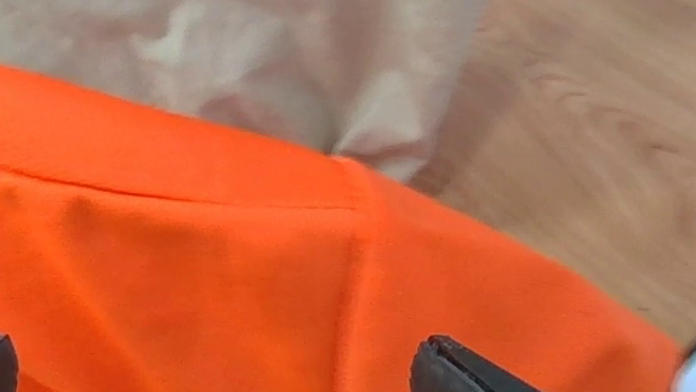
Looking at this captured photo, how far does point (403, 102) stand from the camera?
0.35 m

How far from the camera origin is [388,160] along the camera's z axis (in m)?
0.38

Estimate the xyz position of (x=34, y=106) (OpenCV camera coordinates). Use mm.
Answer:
(-66, -19, 158)

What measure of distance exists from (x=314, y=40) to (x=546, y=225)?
0.567 ft

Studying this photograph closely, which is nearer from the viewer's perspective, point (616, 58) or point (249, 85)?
point (249, 85)

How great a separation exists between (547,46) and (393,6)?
19.1 centimetres

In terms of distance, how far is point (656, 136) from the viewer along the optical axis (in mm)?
445

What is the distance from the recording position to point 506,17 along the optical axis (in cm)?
50.7

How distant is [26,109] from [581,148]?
354mm

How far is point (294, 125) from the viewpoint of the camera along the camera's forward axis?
37.9cm

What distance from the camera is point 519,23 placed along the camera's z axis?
502 mm

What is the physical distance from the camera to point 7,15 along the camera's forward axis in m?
0.32

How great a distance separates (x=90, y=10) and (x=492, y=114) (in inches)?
9.75

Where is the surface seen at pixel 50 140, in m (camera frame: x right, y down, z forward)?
(-0.062, -0.012, 0.157)

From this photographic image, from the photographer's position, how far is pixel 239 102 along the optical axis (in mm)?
364

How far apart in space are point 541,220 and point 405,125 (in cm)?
12.6

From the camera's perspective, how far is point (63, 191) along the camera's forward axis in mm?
159

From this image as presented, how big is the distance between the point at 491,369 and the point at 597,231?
1.072ft

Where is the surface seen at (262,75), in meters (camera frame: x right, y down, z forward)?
(-0.040, -0.054, 0.357)
